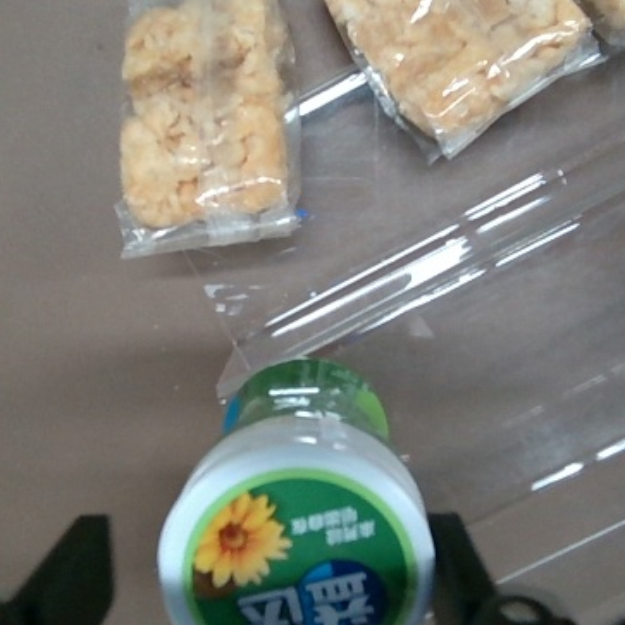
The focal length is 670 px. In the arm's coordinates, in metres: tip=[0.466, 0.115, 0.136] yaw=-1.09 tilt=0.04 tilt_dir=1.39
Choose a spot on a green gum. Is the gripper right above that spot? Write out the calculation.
Green gum: at (297, 553)
Going straight down, the gripper lands at: (274, 530)
Gap right in the picture ≈ 0.007 m
Gap up in the picture ≈ 0.005 m (measured parallel to the ground, though from here the point appears below the landing spot)
Picture right, in the arm's axes = (cos(yaw), sin(yaw)) = (cos(-1.09), sin(-1.09)) = (0.462, -0.887)
Picture up, in the arm's axes = (-sin(yaw), cos(yaw)) = (0.887, 0.462)
Move = gap right * picture right + gap up * picture up = 0.007 * (0.462, -0.887) + 0.005 * (0.887, 0.462) = (0.008, -0.004) m
New position = tip + move = (0.466, 0.115) + (0.008, -0.004) = (0.474, 0.111) m
Length of the move = sqrt(0.008^2 + (-0.004)^2) = 0.009 m
Lined up (within 0.02 m)? 0.009 < 0.02, so yes
